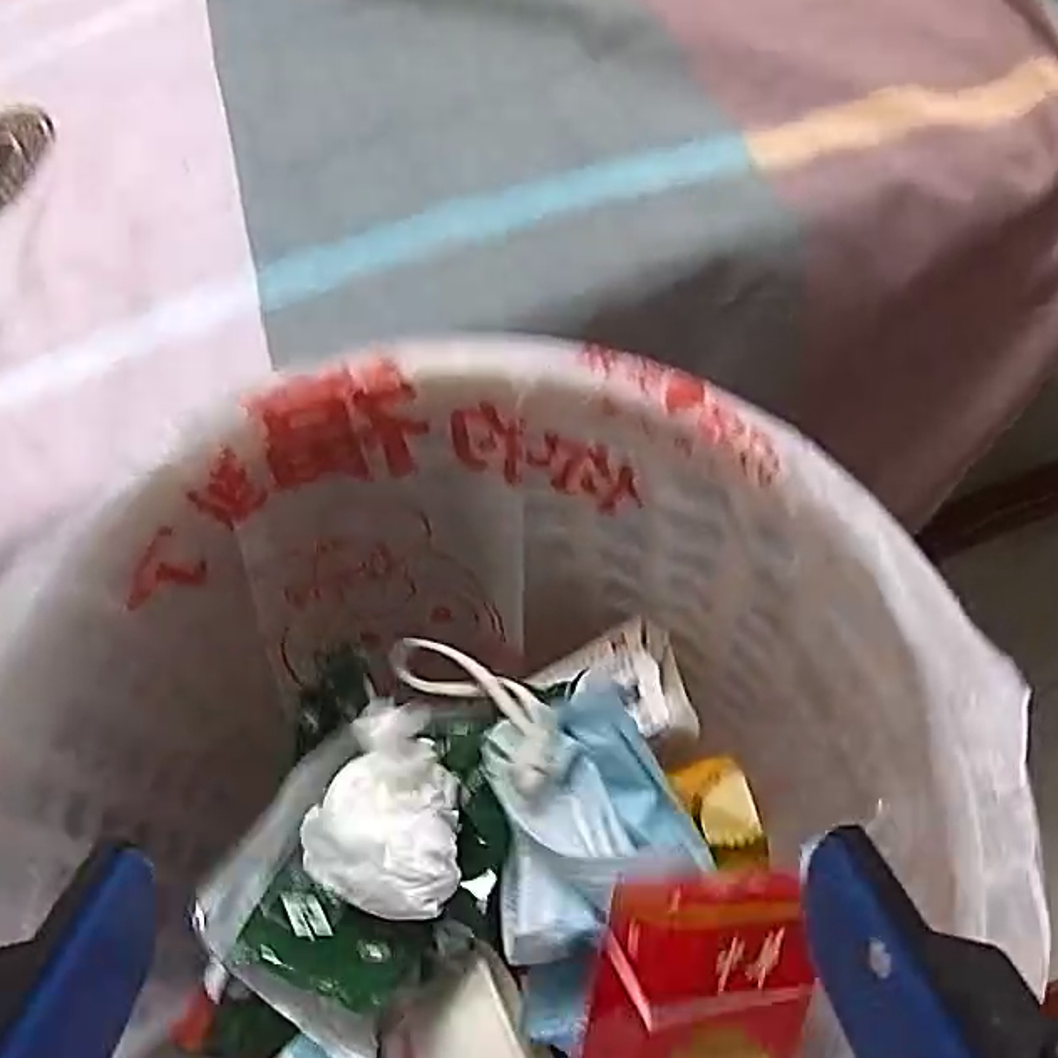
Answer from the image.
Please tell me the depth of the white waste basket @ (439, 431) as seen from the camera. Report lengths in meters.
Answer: Approximately 0.278 m.
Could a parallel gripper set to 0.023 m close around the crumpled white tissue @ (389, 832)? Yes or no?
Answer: No.
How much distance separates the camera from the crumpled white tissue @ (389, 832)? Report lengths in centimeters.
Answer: Somewhere near 25.8 cm.
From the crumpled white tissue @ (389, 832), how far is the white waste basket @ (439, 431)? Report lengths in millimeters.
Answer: Estimated: 108 mm.
